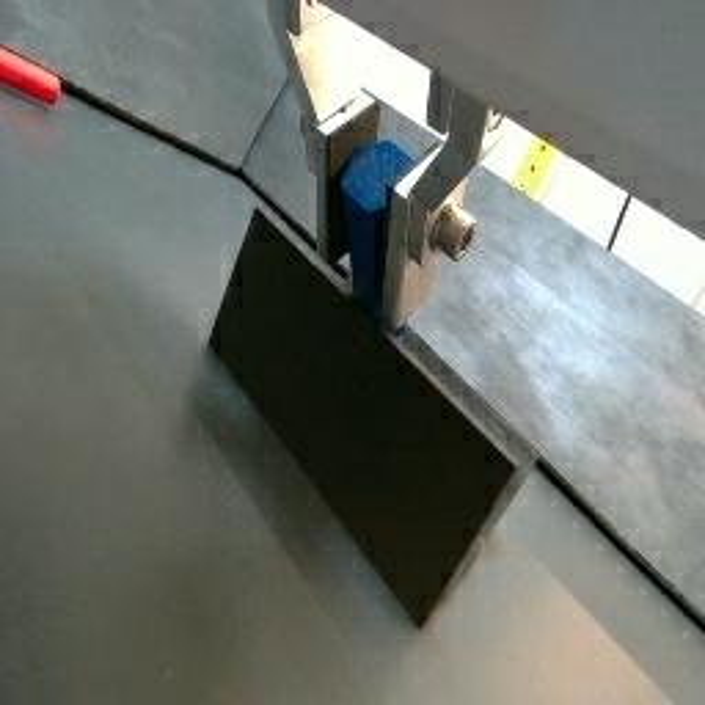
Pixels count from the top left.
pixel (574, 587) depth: 0.212 m
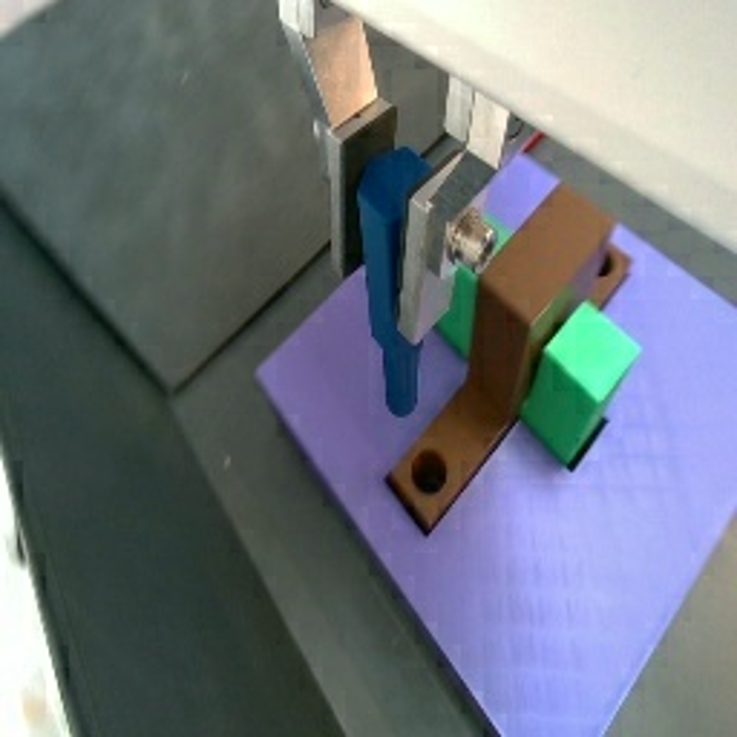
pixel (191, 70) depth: 0.334 m
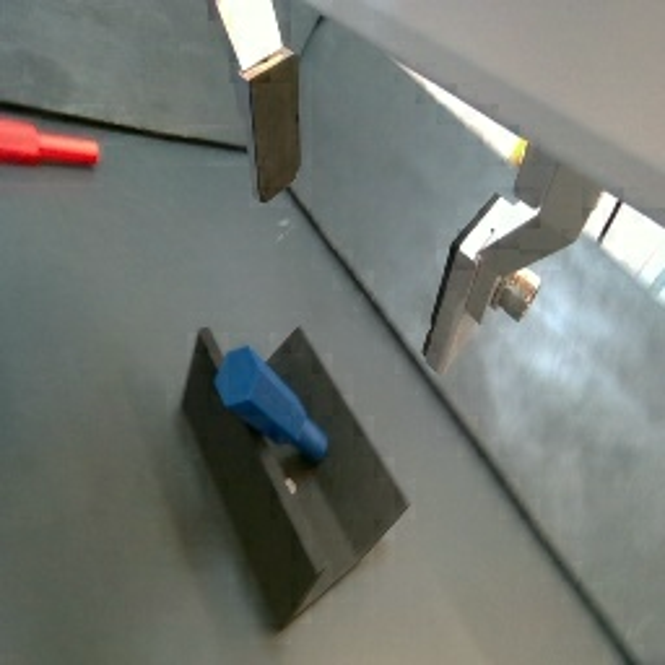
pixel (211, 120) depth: 0.484 m
